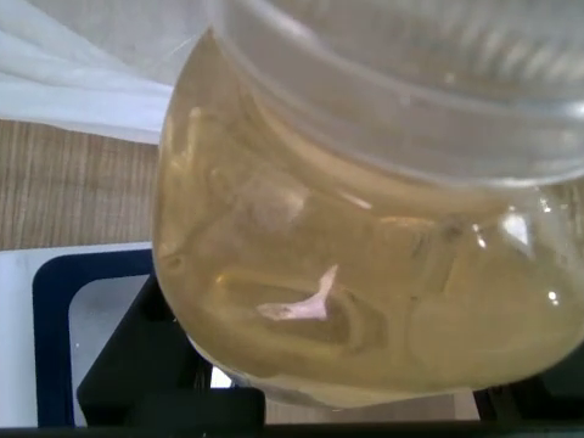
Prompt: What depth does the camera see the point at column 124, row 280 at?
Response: 6.7 inches from the camera.

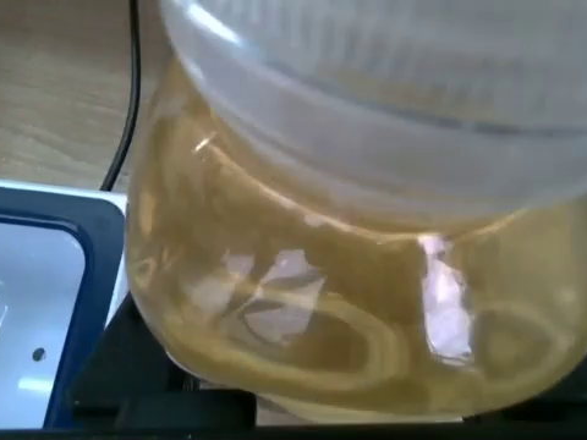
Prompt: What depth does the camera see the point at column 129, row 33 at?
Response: 9.8 inches from the camera.

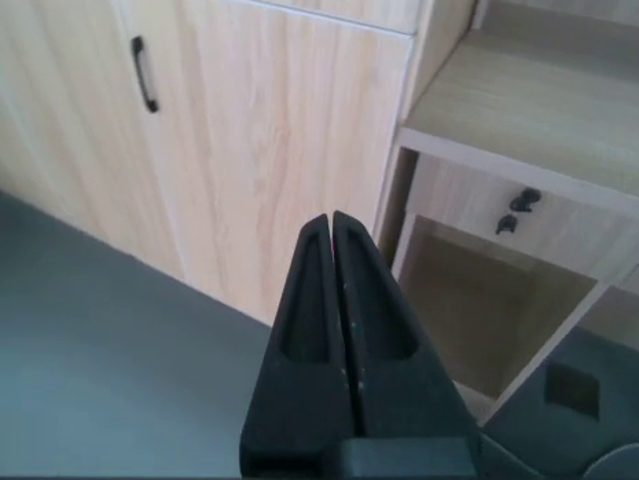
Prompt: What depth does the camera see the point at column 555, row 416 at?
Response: 41.7 inches from the camera.

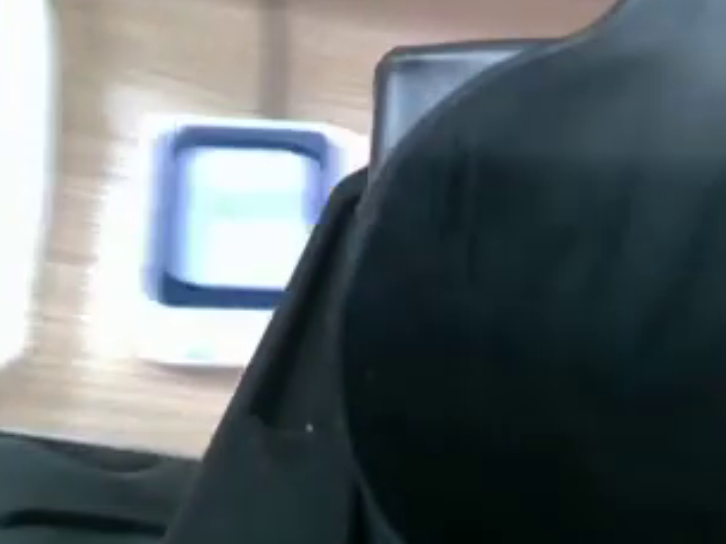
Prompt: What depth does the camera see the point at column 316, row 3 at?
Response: 19.3 inches from the camera.

